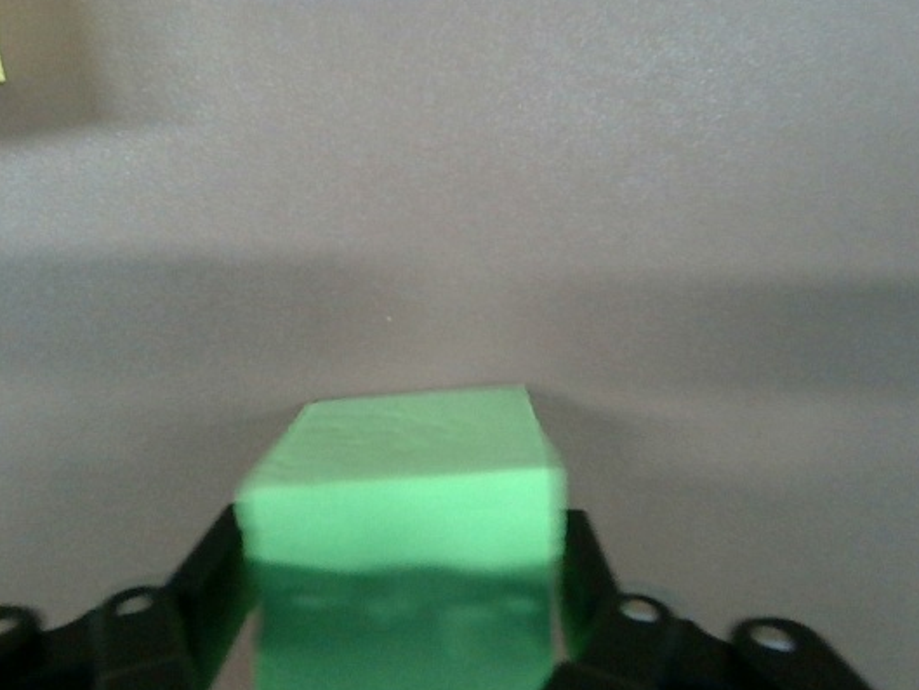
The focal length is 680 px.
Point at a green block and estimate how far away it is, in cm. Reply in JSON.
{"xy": [402, 515], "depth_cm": 12.6}
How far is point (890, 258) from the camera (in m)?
0.178
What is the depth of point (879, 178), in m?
0.175
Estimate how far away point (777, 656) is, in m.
0.099
